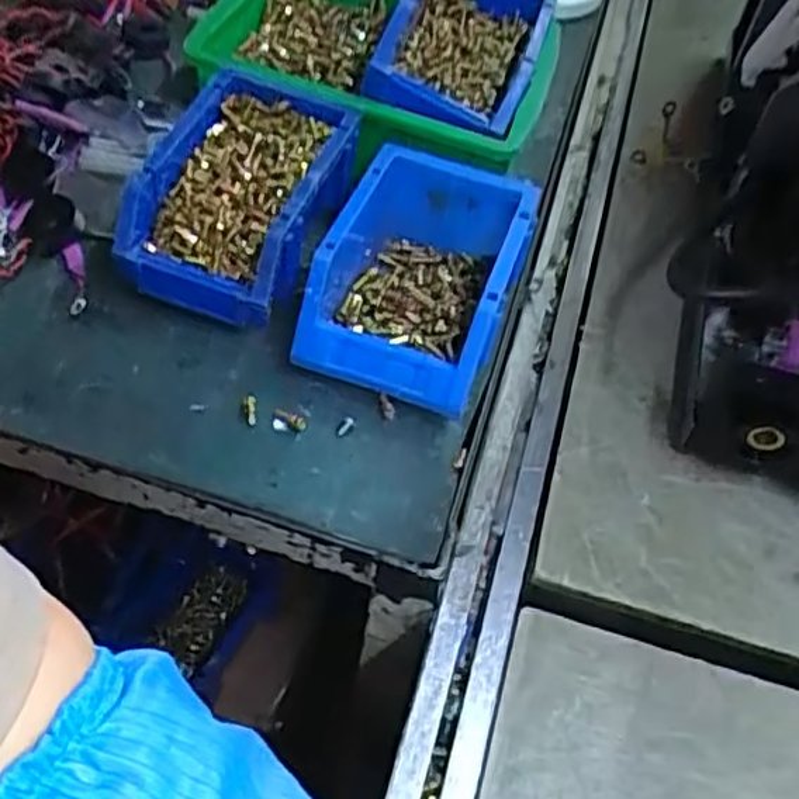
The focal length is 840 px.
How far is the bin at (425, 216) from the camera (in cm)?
53.3
